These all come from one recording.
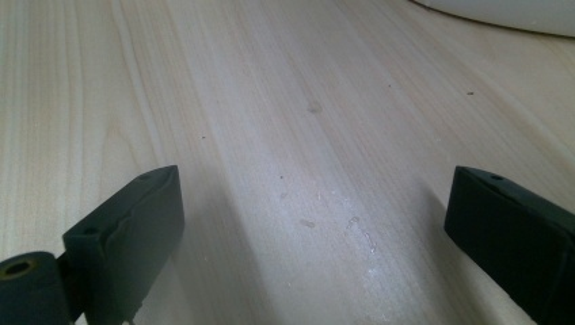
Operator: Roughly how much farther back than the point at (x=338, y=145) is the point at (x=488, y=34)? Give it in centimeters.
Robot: About 2.8 cm
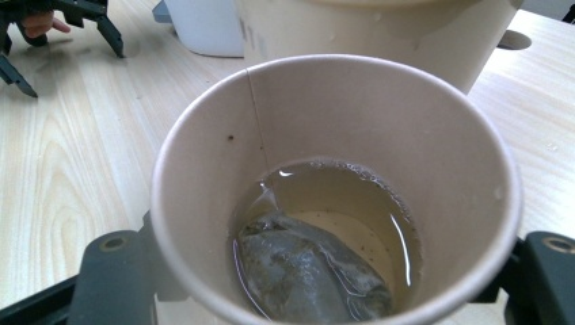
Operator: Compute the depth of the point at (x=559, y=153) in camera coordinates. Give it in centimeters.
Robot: About 21.3 cm
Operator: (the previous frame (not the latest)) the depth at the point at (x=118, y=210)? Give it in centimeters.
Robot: About 6.3 cm
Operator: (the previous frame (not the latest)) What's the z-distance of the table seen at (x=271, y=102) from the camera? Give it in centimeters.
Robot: About 12.3 cm
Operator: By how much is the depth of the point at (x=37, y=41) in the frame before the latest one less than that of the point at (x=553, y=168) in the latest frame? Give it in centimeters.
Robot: 6.3 cm
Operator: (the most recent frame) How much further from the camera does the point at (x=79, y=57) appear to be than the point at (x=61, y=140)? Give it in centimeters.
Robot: About 9.6 cm
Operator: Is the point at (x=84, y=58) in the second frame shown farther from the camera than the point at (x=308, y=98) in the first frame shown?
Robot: Yes
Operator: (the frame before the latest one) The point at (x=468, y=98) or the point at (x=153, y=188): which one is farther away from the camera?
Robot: The point at (x=468, y=98)
